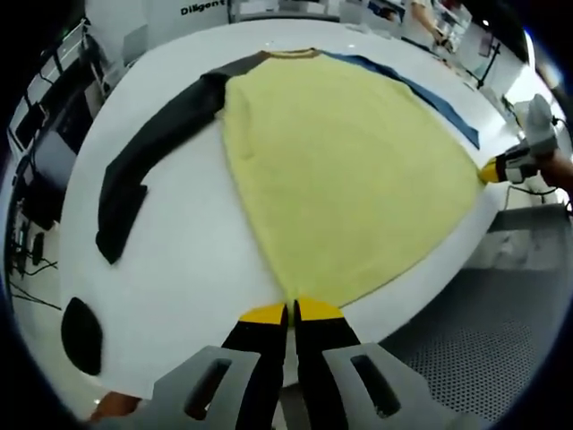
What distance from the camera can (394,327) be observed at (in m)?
0.12

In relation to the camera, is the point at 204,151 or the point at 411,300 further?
the point at 204,151

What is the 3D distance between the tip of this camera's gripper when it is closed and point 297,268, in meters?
0.02

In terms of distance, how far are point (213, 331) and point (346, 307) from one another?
9.8 centimetres

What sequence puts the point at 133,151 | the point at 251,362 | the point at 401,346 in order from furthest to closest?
1. the point at 133,151
2. the point at 401,346
3. the point at 251,362

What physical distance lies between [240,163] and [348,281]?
13.6cm

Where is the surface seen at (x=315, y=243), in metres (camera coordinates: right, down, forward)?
(0.019, 0.021, 0.141)

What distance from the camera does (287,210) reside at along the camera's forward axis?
15.1 cm

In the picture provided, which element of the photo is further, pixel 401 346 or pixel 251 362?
pixel 401 346

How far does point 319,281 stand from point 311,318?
4.5cm

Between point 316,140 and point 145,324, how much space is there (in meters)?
0.24

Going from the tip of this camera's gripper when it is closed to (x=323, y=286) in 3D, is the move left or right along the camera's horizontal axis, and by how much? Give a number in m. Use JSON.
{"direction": "right", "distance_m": 0.026}

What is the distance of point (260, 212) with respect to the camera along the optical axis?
0.15 meters

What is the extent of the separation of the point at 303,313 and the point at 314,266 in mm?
49

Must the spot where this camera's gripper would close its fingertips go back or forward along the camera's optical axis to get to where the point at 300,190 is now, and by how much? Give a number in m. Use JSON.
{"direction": "forward", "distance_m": 0.034}

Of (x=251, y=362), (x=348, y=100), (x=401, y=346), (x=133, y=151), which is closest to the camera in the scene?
(x=251, y=362)

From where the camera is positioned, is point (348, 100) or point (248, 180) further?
point (348, 100)

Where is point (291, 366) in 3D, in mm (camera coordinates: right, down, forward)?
(1, 107, 103)

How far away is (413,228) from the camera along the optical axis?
149 mm

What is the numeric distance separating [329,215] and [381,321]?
9.7 centimetres

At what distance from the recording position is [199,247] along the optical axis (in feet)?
0.44

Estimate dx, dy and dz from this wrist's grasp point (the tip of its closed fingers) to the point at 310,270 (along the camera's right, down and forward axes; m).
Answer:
(0.017, -0.011, 0.007)

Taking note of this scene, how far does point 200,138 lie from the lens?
18.1cm

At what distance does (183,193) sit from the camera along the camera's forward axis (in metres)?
0.15

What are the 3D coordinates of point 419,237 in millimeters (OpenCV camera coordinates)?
(120, 21, 147)

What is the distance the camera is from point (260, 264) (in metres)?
0.13

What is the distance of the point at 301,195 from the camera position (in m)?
0.16
